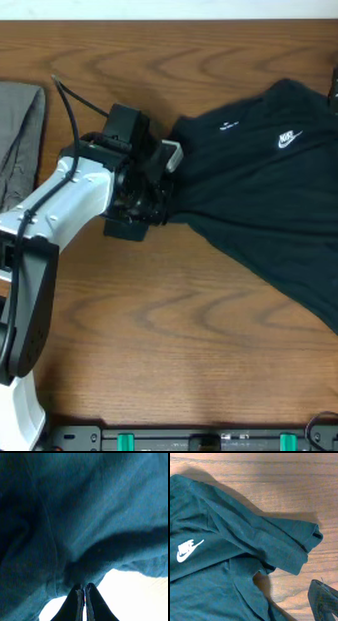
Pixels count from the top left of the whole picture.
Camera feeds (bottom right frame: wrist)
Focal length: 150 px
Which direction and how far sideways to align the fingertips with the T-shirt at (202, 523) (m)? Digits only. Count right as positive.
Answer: -0.047
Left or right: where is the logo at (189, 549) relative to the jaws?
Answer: left
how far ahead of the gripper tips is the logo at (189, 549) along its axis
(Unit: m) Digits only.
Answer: 0.133
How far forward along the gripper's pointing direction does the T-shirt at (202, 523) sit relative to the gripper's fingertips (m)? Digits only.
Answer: 0.144
